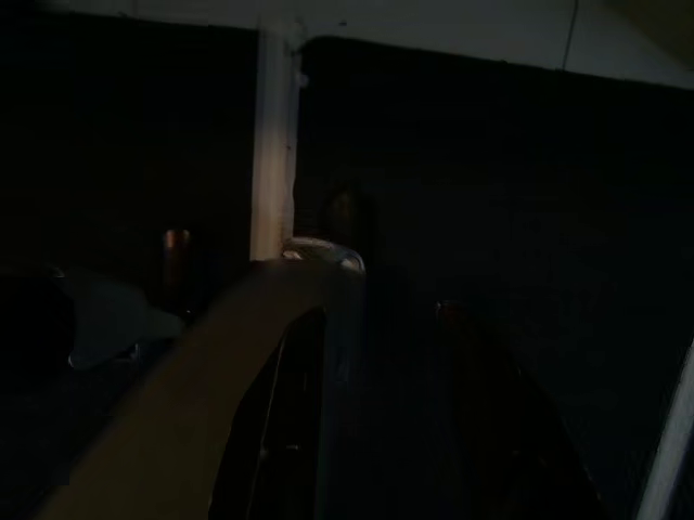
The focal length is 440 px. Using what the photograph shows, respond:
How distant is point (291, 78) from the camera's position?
60.5 centimetres

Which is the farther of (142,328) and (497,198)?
(497,198)

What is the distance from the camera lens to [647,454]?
693 mm

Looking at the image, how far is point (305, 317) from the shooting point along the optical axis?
100mm

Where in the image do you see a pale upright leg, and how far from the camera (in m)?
(272, 140), 0.619 m

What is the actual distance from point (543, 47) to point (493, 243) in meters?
0.27

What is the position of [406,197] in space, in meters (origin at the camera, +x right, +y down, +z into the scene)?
(0.084, -0.080, 0.626)

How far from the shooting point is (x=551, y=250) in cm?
63.4

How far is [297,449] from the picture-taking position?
6.7cm

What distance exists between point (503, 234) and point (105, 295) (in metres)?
0.51

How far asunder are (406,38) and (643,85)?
13.04 inches

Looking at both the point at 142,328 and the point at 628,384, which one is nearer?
the point at 142,328

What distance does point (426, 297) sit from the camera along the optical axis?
65.0cm

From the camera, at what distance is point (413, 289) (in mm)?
648

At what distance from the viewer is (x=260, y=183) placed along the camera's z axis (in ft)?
2.06

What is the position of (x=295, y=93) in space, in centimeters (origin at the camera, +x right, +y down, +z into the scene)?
(-7.2, -22.2, 60.8)

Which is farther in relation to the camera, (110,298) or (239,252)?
(239,252)

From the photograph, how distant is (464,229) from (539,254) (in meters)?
0.12
